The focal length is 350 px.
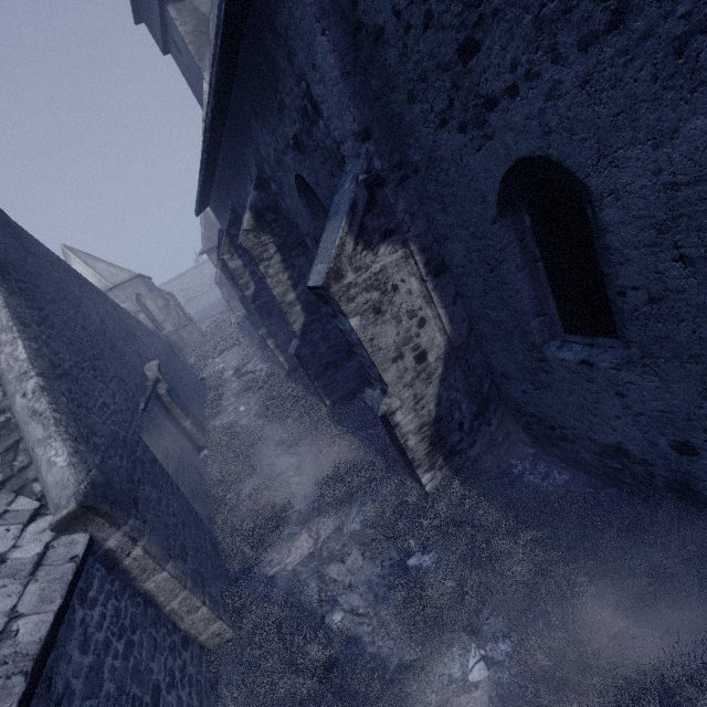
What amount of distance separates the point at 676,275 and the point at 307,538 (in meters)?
6.20

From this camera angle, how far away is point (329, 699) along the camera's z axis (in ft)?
12.5

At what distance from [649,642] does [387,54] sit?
6086 millimetres

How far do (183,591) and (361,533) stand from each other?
265 centimetres

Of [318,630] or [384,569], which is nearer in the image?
[318,630]

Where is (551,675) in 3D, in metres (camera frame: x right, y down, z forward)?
(1.81, 2.94, 3.23)

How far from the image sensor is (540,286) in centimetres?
393

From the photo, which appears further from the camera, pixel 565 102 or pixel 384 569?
pixel 384 569

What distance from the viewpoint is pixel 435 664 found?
3.85m

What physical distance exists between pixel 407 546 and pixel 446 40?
588cm

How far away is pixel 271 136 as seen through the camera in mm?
6043

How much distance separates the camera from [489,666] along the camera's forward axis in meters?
3.64

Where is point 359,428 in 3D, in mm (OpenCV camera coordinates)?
(135, 1660, 7871)

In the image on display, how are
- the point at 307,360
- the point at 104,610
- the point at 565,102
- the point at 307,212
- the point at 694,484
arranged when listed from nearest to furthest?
the point at 565,102
the point at 694,484
the point at 104,610
the point at 307,212
the point at 307,360

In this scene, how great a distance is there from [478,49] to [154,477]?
7.41 metres

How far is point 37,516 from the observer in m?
4.30

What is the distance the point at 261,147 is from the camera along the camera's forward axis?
6.69 meters

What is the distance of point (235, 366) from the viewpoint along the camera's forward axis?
64.3 feet

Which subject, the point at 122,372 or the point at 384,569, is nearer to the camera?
the point at 384,569

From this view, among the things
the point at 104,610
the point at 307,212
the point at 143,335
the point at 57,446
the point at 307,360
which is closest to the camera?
the point at 104,610

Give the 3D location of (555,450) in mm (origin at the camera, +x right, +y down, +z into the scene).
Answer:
(2970, 1424, 5207)

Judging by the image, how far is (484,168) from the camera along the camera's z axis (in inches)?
134

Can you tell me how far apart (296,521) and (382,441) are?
7.50 ft
